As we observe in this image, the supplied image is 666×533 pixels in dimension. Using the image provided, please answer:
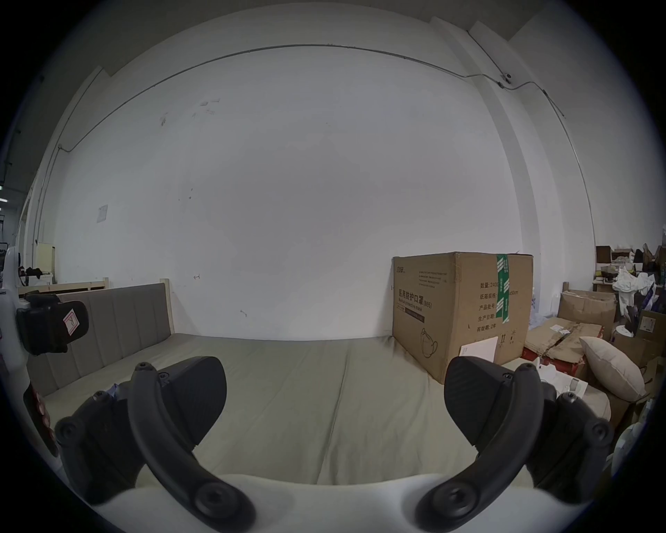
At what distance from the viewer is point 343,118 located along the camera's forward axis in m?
1.151

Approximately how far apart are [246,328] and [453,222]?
5.139 ft

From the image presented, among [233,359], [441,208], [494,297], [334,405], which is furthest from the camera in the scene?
[441,208]

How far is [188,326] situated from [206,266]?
448 millimetres

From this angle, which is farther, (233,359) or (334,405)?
(233,359)

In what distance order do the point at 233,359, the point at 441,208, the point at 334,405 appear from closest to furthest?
the point at 334,405 → the point at 233,359 → the point at 441,208

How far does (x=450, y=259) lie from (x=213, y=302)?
128.8cm

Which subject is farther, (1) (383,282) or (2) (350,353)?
(1) (383,282)

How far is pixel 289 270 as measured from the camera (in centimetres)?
113.7

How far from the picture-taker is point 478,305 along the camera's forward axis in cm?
58.1

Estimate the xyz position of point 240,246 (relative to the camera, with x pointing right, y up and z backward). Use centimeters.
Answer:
(-55.9, 12.1, -111.0)

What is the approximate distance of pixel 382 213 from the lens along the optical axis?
3.861 feet

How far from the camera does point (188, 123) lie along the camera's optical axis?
3.446 ft

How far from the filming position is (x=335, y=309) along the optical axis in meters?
1.159

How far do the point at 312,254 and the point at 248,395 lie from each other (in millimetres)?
809

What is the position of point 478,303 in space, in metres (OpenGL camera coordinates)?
(0.525, -0.134, -0.580)

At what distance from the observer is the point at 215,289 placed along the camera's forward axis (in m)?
1.096

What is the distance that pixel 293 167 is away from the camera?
44.51 inches

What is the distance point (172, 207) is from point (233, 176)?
0.520 meters

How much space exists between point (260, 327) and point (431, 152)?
5.572 ft

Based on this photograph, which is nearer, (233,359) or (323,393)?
(323,393)

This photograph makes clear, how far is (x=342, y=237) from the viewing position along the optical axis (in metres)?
1.160

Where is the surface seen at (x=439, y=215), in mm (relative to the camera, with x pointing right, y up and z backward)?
(735, 356, -1207)
